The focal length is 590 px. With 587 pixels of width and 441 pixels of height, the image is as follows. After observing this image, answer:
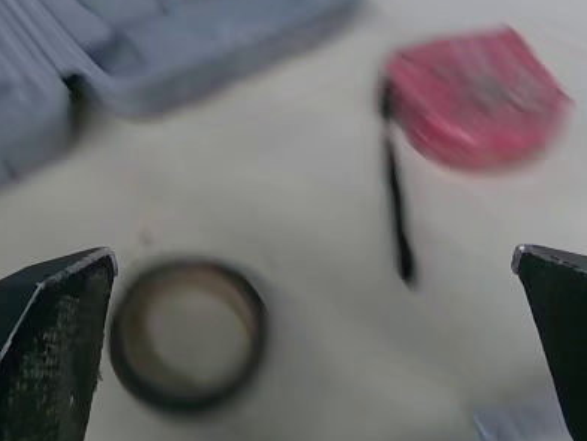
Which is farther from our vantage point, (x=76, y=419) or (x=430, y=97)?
(x=430, y=97)

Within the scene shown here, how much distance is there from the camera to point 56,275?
7.5 cm

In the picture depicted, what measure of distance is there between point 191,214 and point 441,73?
0.360 ft

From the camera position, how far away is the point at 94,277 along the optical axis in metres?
0.090

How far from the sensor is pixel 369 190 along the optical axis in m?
0.210

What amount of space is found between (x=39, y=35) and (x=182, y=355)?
145 mm

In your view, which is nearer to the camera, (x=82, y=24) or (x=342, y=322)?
(x=342, y=322)

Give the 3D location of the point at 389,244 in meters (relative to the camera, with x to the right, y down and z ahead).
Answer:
(0.031, 0.008, 0.196)

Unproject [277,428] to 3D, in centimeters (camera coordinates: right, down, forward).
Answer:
(-0.5, 5.5, 15.5)

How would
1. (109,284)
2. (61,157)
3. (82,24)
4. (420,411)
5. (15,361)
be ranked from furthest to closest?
(82,24)
(61,157)
(420,411)
(109,284)
(15,361)

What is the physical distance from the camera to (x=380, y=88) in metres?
0.246

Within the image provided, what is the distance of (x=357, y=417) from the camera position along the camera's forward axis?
15.9 cm

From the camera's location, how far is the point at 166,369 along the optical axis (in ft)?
0.529

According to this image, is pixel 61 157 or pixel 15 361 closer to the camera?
pixel 15 361

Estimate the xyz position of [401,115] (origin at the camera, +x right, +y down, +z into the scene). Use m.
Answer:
(0.041, -0.040, 0.229)

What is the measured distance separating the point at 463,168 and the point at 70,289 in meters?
0.170

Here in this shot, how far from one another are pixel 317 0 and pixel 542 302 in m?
0.203

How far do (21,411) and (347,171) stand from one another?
16.5cm

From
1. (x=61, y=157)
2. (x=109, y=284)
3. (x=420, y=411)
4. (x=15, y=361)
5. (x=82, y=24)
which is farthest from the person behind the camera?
(x=82, y=24)

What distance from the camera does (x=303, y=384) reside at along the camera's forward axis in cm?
16.4

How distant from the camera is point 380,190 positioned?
211mm

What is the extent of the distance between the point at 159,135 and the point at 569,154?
0.159 metres

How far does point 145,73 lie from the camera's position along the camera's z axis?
0.214m
